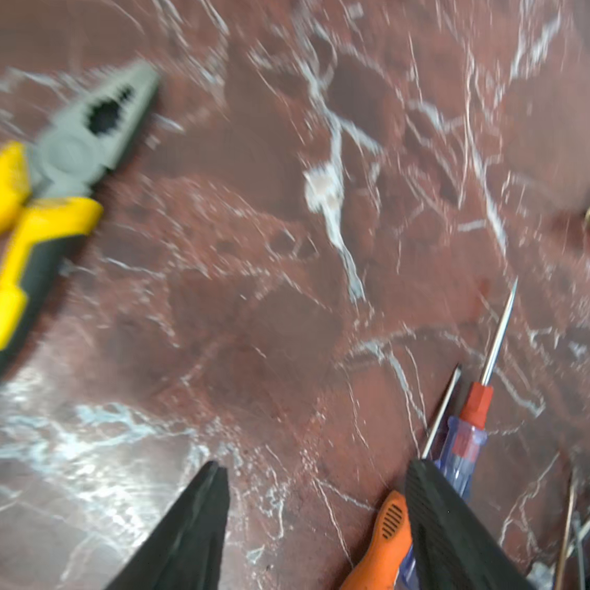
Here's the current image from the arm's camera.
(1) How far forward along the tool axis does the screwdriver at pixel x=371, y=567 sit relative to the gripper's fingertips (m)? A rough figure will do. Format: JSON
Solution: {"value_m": 0.03}
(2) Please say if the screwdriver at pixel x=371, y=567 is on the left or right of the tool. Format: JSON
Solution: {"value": "right"}
